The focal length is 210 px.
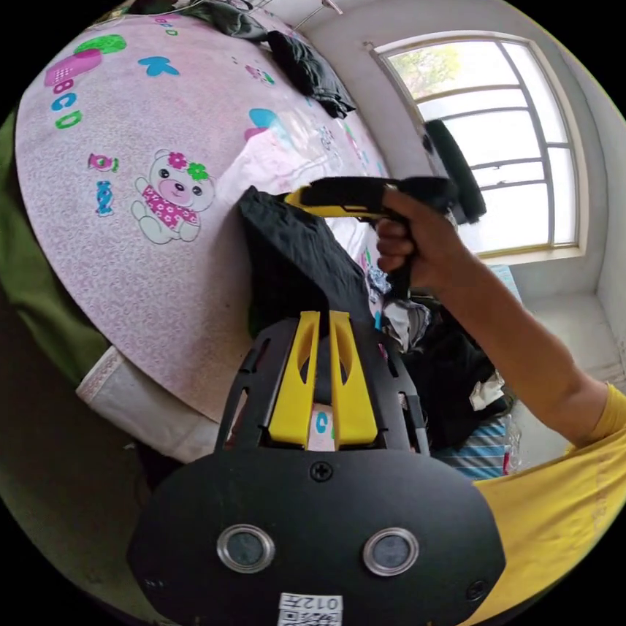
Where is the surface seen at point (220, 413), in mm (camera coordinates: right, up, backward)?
(-135, -146, -261)

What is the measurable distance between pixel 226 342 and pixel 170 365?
0.093 m

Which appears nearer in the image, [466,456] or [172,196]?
[172,196]

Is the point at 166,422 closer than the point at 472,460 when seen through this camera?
Yes

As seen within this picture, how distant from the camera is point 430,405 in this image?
97.0 centimetres

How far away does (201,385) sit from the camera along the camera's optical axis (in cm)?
24.6

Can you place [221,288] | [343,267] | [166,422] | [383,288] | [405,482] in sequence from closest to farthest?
[405,482] → [166,422] → [221,288] → [343,267] → [383,288]

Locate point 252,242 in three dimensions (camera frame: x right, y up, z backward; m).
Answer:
(-0.109, 0.128, -0.351)

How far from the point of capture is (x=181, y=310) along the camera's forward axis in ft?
0.796

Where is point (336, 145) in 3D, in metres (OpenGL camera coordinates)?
(0.110, 0.808, -0.802)

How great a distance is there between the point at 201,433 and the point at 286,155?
0.666m

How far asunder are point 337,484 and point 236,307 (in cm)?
30.6

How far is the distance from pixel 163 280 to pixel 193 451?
240 mm

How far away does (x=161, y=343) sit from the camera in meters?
0.213

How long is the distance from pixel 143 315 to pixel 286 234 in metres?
0.309

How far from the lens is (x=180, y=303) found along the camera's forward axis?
0.799 feet

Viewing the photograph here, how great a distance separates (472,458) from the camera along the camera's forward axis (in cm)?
110.5

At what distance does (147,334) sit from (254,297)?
18.0cm

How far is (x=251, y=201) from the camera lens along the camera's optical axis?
363 millimetres

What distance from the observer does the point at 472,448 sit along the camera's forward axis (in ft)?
3.774

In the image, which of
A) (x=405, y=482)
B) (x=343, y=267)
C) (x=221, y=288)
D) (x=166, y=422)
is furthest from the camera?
(x=343, y=267)

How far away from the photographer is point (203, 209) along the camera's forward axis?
11.23 inches

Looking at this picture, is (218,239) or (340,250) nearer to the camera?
(218,239)
